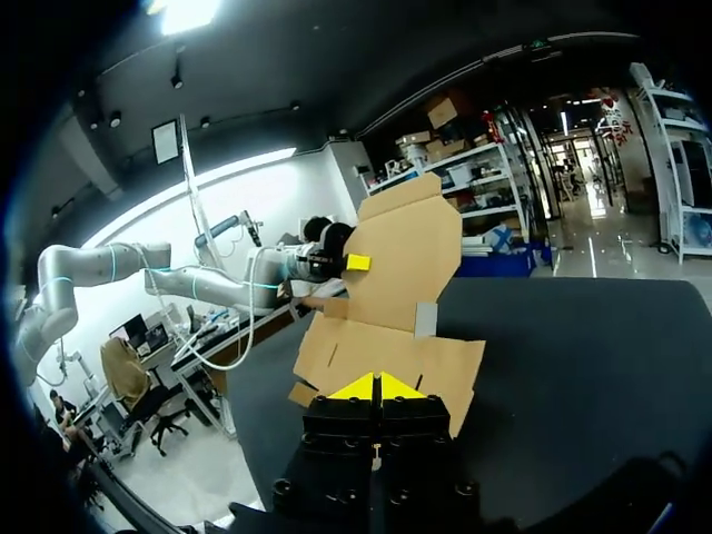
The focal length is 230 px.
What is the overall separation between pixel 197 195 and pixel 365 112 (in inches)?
116.88

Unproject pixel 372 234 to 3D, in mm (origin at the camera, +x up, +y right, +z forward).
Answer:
(86, -2, 388)

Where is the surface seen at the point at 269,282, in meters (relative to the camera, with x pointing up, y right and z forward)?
(0.008, -0.261, 0.548)

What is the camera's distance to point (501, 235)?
2.13m

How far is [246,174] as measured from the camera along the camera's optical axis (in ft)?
9.25

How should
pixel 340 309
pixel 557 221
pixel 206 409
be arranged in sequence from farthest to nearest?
1. pixel 557 221
2. pixel 206 409
3. pixel 340 309

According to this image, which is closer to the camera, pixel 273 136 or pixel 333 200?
pixel 273 136

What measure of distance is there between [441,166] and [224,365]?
3.06 m

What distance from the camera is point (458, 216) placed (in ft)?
0.82

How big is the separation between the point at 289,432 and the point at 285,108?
12.998ft

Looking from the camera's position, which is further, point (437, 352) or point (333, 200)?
point (333, 200)

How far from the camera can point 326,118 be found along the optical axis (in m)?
3.22

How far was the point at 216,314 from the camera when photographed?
159.0 cm

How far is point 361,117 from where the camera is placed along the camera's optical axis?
3.03m

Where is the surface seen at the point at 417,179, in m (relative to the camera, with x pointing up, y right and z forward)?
(0.154, 0.065, 0.314)

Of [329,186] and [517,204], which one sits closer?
[517,204]

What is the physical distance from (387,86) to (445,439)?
3606mm

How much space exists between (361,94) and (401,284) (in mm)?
3579

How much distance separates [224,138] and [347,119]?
1962 millimetres

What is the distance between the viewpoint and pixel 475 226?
2.78m

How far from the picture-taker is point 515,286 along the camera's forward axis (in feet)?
1.64

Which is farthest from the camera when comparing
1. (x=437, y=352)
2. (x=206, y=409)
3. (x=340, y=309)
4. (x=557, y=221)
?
(x=557, y=221)

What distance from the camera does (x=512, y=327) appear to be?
36.9 cm
